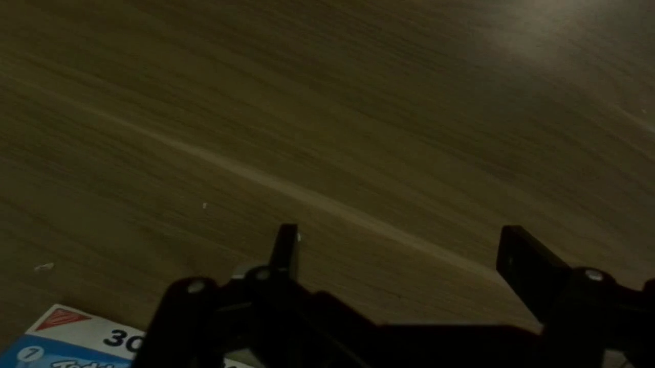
Input: Estimate depth: the spot at pixel <582, 222>. Measure in cm.
Output: About 32.2 cm.
Input: Estimate depth: the spot at pixel <458, 251>. Measure in cm.
Output: About 33.0 cm.
Input: Estimate depth: the spot at pixel <254, 252>. Measure in cm.
Output: About 33.4 cm.
Input: Estimate depth: the spot at pixel <613, 259>. Measure in cm.
Output: About 33.2 cm.
Input: Estimate depth: the spot at pixel <417, 275>. Measure in cm.
Output: About 34.1 cm.
Input: Estimate depth: the spot at pixel <287, 199>. Measure in cm.
Output: About 32.0 cm.
Input: How far back from the lens is the spot at pixel <522, 231> (cm)?
Output: About 14.9 cm.
Input: Could you tell me how far apart the spot at pixel <287, 199> and the spot at pixel <613, 259> really are (cm)?
Output: About 29.3 cm.
